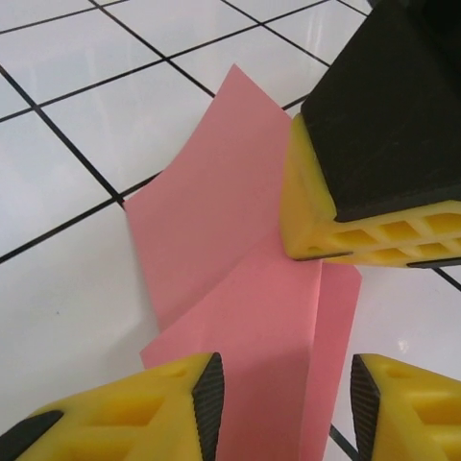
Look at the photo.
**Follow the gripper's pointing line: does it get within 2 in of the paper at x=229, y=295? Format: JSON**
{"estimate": true}

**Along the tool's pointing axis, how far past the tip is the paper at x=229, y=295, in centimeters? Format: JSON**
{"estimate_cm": 3.6}

